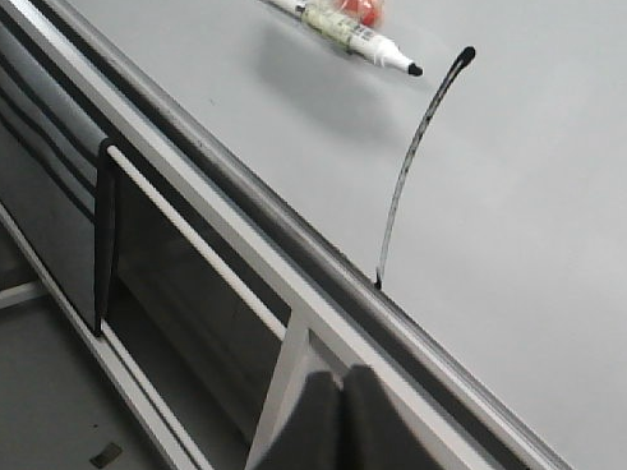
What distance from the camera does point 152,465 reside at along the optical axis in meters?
1.172

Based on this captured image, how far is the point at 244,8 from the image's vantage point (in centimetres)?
41.9

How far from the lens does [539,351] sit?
0.315 meters

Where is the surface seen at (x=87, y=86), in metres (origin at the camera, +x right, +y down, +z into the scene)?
(-0.219, -0.144, 0.628)

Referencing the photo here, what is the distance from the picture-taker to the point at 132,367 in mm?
789

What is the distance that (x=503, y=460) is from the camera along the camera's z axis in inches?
14.29

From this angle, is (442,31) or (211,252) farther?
(211,252)

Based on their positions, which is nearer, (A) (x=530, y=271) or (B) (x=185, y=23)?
(A) (x=530, y=271)

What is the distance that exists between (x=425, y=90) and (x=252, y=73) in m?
0.150

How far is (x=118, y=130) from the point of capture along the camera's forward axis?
0.631 meters

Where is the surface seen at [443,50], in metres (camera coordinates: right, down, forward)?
(0.065, -0.092, 0.311)

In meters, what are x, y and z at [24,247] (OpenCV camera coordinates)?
(-0.421, 0.018, 0.947)

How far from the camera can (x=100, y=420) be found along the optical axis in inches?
48.16

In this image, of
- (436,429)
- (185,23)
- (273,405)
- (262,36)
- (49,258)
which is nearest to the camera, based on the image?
(436,429)

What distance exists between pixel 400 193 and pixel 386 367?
124 mm

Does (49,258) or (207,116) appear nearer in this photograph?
(207,116)

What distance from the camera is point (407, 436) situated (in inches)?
3.42

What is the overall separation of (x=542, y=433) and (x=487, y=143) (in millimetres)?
157

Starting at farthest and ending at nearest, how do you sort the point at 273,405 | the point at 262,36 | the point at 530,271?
the point at 273,405 > the point at 262,36 > the point at 530,271

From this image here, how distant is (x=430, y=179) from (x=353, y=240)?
0.080m

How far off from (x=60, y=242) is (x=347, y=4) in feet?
1.944

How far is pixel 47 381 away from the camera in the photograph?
4.156ft

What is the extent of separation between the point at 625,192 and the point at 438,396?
0.188 metres
